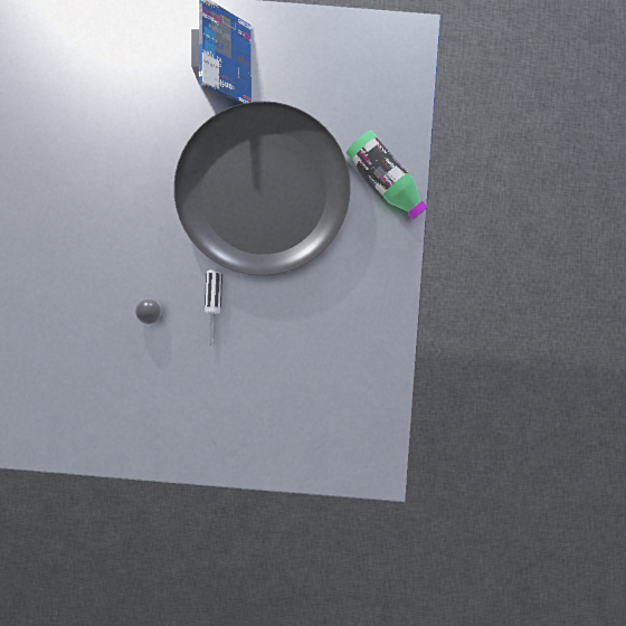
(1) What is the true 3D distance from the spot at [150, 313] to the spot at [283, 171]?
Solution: 30.8 cm
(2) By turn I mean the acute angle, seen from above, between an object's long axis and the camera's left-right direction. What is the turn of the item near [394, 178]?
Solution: 50°
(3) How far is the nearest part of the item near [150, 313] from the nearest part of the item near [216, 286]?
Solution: 6.7 cm
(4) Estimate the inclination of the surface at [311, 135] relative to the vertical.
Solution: 62°
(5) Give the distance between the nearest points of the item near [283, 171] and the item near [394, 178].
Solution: 0.6 cm
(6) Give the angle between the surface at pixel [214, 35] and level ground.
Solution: 55°
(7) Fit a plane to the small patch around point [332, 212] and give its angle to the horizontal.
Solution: 27°
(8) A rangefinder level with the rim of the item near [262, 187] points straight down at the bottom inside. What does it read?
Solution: 3.1 cm
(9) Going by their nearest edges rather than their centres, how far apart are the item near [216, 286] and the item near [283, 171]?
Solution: 1.1 cm
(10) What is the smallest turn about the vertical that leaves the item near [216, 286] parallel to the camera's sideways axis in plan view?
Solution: 88°
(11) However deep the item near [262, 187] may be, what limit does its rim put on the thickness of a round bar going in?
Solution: 27.2 cm
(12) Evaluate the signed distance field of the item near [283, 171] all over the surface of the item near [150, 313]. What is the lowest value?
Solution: 10.5 cm
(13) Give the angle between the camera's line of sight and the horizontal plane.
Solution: 86°
